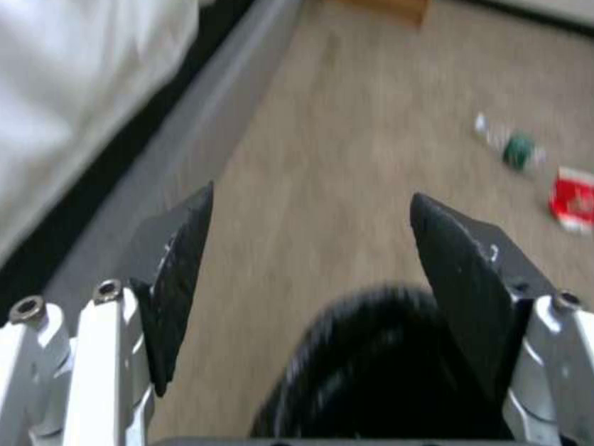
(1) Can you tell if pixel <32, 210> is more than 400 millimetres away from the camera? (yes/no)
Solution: No
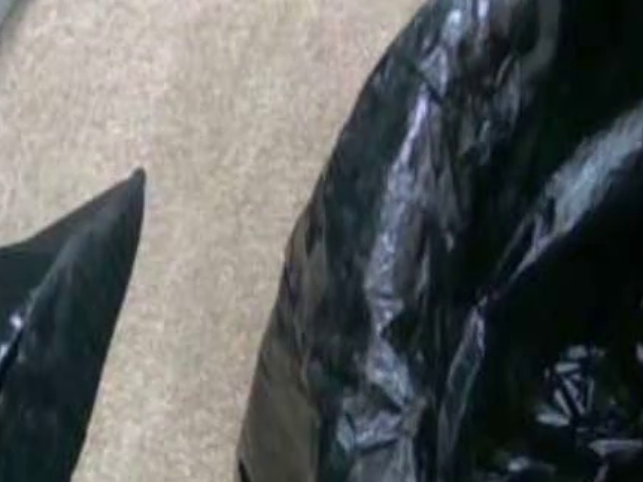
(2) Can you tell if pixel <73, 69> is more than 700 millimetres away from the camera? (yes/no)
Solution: No
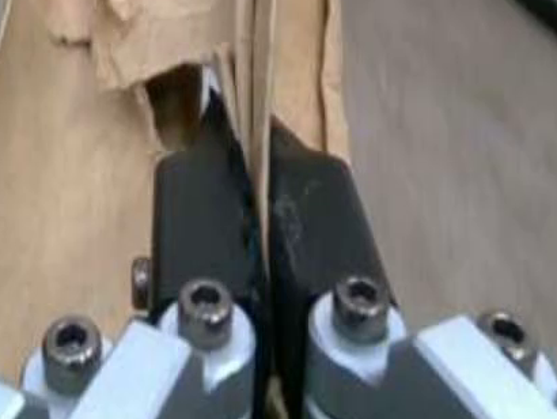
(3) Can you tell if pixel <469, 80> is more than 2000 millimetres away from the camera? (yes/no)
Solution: No
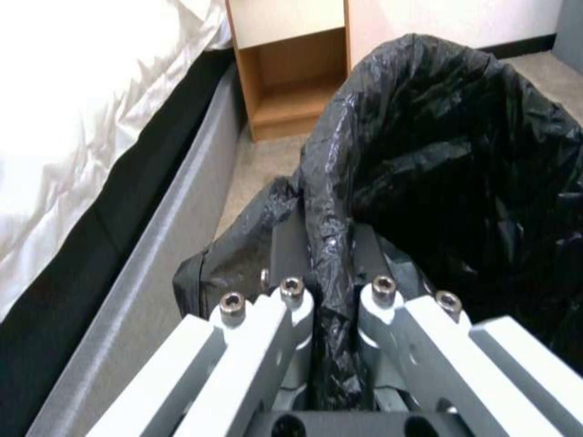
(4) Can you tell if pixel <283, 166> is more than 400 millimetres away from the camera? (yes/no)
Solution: Yes
